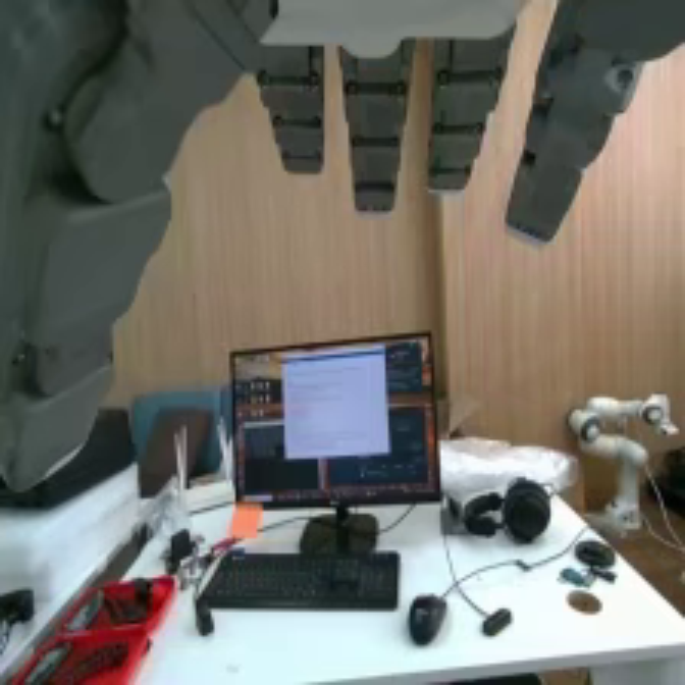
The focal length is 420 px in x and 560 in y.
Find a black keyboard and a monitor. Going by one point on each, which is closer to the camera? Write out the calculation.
Black keyboard: at (240, 582), depth ≈ 95.8 cm
Monitor: at (340, 426), depth ≈ 108.1 cm
Depths: 95.8 < 108.1
Closer: black keyboard
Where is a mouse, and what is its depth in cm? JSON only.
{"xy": [426, 616], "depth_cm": 77.6}
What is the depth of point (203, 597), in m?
0.912
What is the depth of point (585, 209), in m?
2.594
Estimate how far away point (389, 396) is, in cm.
106.5
